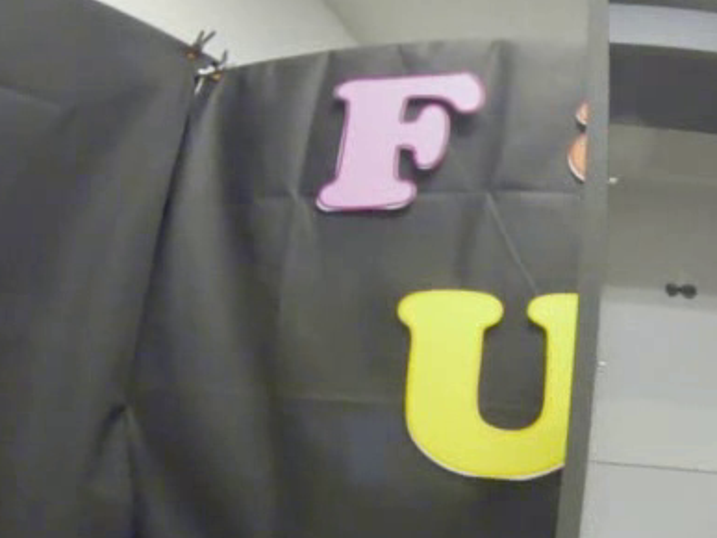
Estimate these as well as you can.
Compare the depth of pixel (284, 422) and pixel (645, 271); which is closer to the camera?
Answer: pixel (645, 271)
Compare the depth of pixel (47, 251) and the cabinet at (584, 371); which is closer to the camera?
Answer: the cabinet at (584, 371)
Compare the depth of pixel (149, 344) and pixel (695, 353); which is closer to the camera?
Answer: pixel (695, 353)
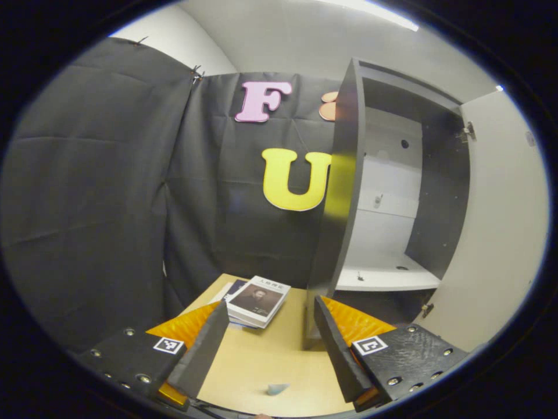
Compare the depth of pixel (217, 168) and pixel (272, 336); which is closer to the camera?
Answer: pixel (272, 336)
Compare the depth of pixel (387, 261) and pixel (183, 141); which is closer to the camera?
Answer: pixel (387, 261)
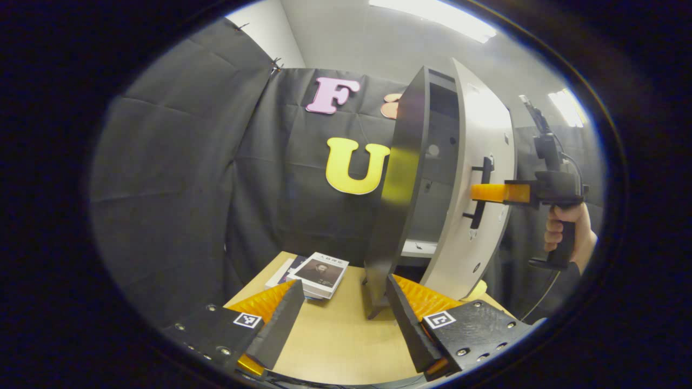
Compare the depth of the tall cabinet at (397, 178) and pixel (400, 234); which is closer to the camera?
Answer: pixel (400, 234)
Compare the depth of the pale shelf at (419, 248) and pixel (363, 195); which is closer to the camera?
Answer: the pale shelf at (419, 248)
